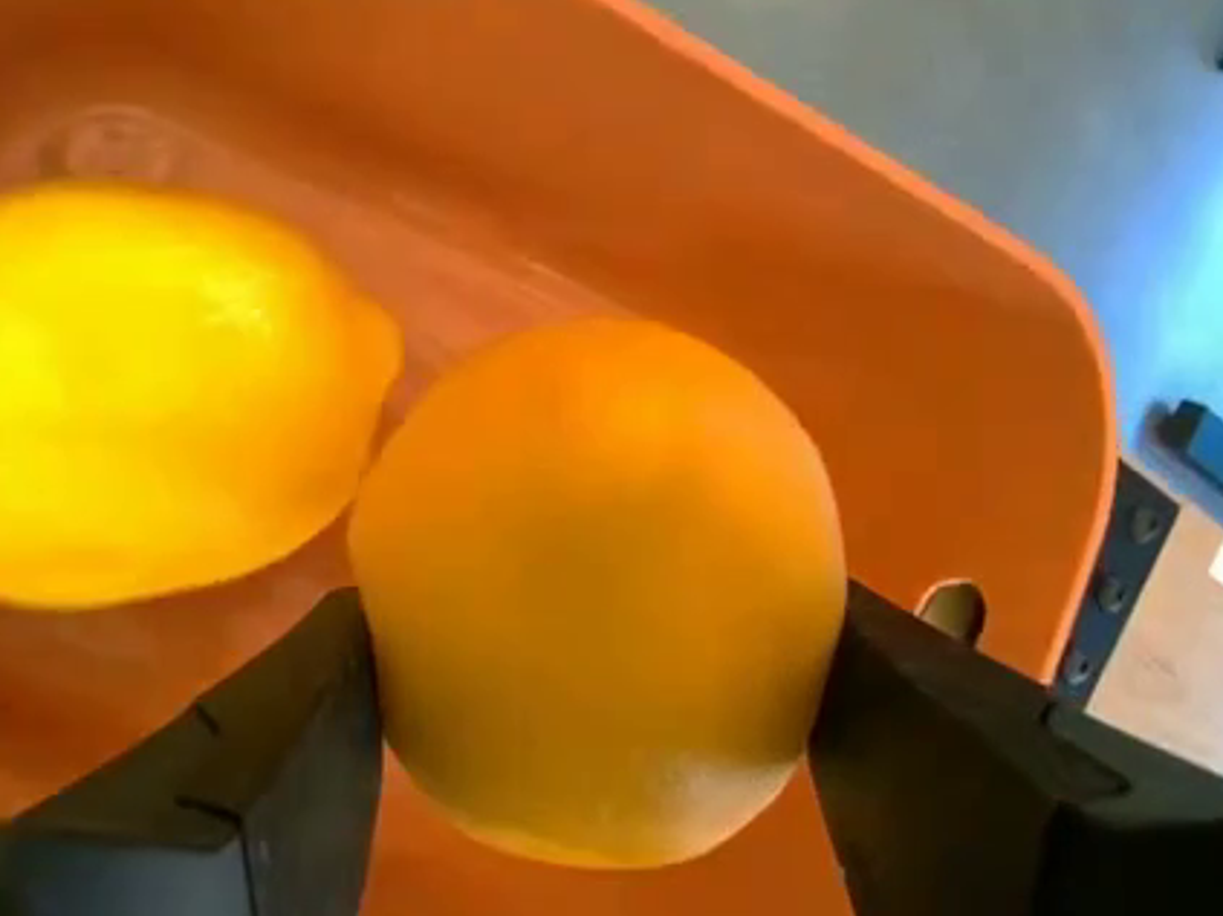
Side to side, the width of the orange fruit is about 0.046 metres.
Relative to the camera, the orange basket sits at a depth of 0.155 metres.
The orange fruit and the yellow lemon differ in depth, and the closer of them is the orange fruit.
